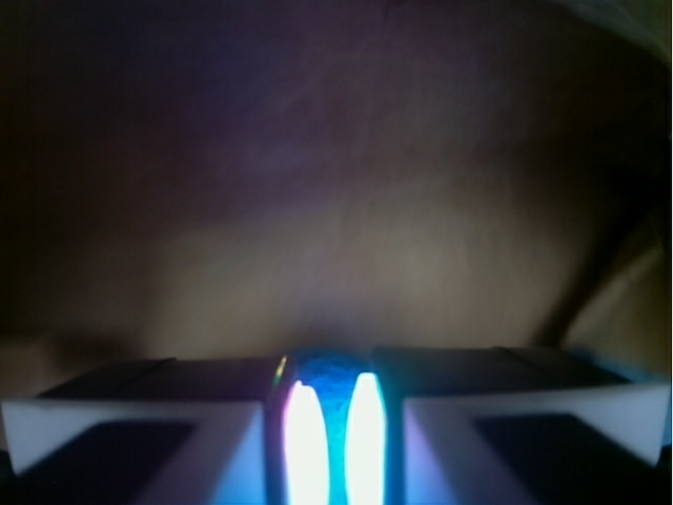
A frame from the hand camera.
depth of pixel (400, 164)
3.3 inches
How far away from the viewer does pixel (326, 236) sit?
3.3 inches
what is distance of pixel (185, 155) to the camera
3.2 inches
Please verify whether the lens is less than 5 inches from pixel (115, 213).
yes
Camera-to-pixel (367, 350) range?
3.3 inches
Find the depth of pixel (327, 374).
3.3 inches
